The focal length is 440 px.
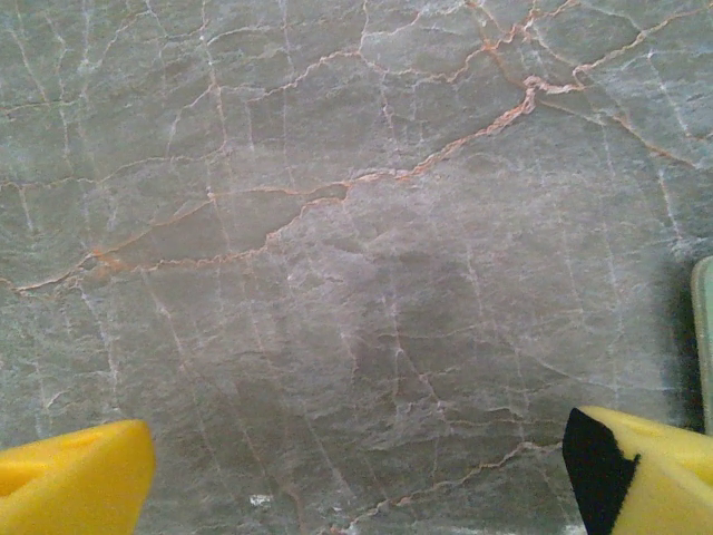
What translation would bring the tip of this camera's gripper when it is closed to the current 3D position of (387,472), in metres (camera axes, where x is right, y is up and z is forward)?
(0.008, -0.017, 0.018)

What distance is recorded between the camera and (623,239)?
10.8 cm

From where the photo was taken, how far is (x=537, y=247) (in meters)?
0.110

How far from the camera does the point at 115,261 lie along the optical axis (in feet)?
0.398

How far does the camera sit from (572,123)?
0.110m

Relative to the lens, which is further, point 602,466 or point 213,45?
point 213,45

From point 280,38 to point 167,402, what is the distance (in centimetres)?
10.4

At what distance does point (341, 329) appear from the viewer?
0.114 metres

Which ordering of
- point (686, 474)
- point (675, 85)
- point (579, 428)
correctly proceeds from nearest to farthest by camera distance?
point (686, 474), point (579, 428), point (675, 85)

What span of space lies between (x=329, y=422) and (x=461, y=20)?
0.363 ft

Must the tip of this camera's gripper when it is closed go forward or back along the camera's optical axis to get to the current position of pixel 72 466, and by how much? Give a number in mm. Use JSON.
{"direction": "back", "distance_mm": 23}

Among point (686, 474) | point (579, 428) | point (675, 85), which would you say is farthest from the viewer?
point (675, 85)

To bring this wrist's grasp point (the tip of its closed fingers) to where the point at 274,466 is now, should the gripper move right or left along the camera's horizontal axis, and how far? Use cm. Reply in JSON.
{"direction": "left", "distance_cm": 2.1}

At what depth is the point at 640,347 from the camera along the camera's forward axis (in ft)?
0.348

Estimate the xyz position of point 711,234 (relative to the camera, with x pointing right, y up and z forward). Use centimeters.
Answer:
(8.8, 0.8, 10.6)

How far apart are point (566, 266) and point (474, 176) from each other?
0.032 meters

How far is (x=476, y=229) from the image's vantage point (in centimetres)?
11.2

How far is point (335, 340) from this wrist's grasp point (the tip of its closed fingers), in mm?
26

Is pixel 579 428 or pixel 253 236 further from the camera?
pixel 253 236

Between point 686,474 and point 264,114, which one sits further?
point 264,114

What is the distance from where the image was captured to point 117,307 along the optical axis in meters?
0.121

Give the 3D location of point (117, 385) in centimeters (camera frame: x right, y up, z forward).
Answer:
(-6.4, -3.2, 12.0)

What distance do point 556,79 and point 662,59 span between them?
26 millimetres

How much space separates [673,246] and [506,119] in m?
0.051

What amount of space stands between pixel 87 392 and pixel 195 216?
57mm

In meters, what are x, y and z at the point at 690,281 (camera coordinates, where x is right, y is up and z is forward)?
(0.083, -0.003, 0.106)

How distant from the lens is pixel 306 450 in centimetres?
11.3
